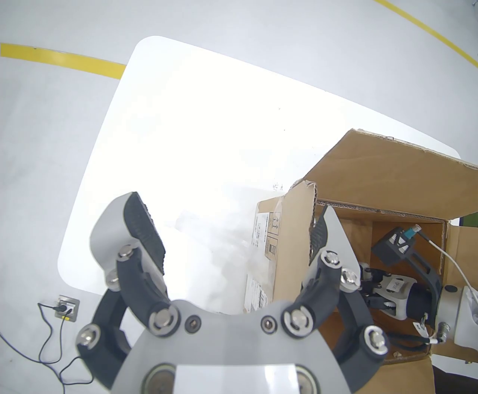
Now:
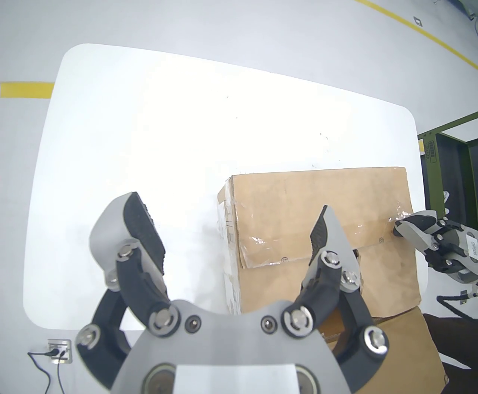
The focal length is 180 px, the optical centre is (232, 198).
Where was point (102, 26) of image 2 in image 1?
[167, 16]
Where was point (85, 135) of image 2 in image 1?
[145, 122]
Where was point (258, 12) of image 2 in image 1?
[320, 23]
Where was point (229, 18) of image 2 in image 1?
[289, 26]
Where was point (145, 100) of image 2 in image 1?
[203, 98]
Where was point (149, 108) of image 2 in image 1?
[206, 107]
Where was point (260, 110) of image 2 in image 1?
[311, 127]
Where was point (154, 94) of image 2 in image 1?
[213, 95]
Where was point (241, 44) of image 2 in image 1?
[297, 53]
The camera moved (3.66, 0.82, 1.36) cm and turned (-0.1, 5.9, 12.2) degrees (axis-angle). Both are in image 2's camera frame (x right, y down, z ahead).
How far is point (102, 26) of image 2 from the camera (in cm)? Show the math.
In image 1: (167, 16)
Lens distortion: too large to triangulate
Depth by eye: about 96.9 cm
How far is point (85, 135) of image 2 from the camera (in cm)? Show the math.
In image 1: (145, 122)
Lens distortion: too large to triangulate
Depth by eye: about 34.1 cm
